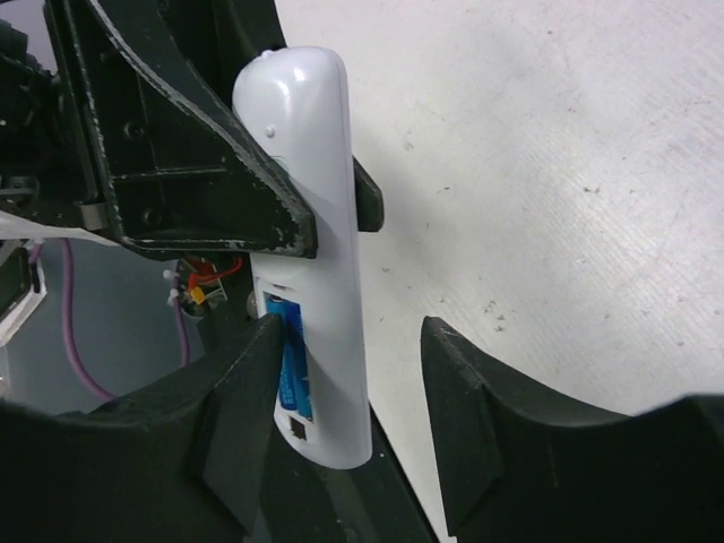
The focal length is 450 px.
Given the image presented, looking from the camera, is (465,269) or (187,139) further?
(465,269)

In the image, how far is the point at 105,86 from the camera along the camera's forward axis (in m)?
0.144

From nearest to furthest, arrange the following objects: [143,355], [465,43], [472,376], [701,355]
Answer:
[472,376] → [701,355] → [465,43] → [143,355]

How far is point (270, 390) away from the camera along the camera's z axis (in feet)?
0.429

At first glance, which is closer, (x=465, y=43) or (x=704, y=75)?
(x=704, y=75)

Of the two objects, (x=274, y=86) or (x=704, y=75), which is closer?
(x=274, y=86)

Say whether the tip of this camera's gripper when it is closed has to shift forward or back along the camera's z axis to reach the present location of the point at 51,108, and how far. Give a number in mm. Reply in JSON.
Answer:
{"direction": "forward", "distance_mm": 53}

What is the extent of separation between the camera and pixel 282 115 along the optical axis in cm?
12.2

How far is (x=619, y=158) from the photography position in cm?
28.5

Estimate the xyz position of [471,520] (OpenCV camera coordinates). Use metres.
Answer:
(0.022, 0.050, 0.088)

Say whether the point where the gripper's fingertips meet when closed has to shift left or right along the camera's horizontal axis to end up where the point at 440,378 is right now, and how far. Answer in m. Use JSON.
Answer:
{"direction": "right", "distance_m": 0.024}

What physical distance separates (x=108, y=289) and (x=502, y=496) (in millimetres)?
596

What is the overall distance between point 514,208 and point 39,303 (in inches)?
26.21

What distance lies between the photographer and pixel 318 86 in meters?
0.119

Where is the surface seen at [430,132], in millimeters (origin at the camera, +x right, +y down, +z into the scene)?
(58, -111, 362)

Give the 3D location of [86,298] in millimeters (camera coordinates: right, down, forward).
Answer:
(-359, 37, 581)

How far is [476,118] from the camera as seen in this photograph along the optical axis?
0.342 meters

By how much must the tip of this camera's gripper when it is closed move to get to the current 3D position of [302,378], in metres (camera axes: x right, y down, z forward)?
(-0.016, 0.018, 0.002)

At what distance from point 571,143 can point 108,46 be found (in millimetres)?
278

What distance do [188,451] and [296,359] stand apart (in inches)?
3.25

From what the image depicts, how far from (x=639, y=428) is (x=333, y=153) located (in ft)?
0.333

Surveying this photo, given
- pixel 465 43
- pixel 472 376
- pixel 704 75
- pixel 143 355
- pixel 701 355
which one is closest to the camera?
pixel 472 376

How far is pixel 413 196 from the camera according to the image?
1.177ft

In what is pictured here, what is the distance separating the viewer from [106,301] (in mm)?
555

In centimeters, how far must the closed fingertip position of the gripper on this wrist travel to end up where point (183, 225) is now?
6.9

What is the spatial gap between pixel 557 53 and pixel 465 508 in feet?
1.081

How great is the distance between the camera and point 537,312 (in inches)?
11.57
